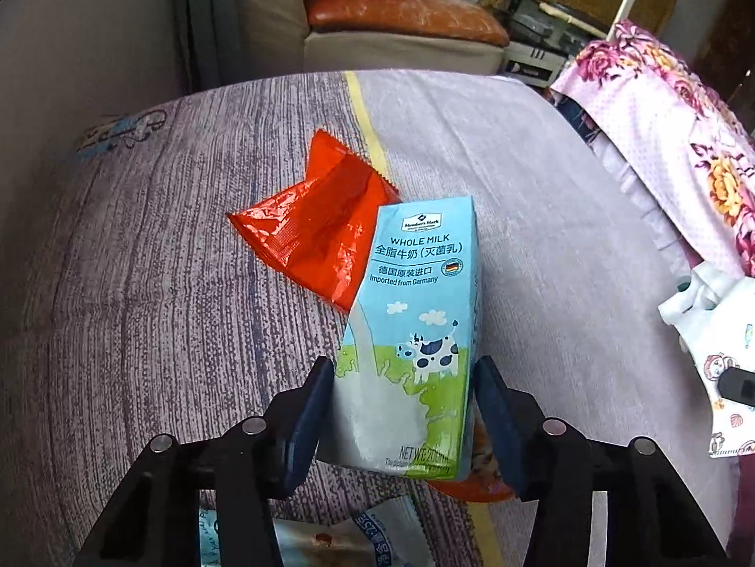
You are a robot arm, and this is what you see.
gripper aperture needed for the blue-and-green milk carton seen at 411,332? Measure in centimetres. No need to be exact. Tell me briefly.

Around 5cm across.

Now determine: the blue-and-green milk carton seen at 411,332 or the orange-red wrapper seen at 311,226, which is farther from the camera? Tell me briefly.

The orange-red wrapper, I'd say.

I'm trying to tell which is farther from the camera, the pale snack packet seen at 327,560 or the grey bedspread seen at 147,311. Tell me briefly.

The grey bedspread is deeper.

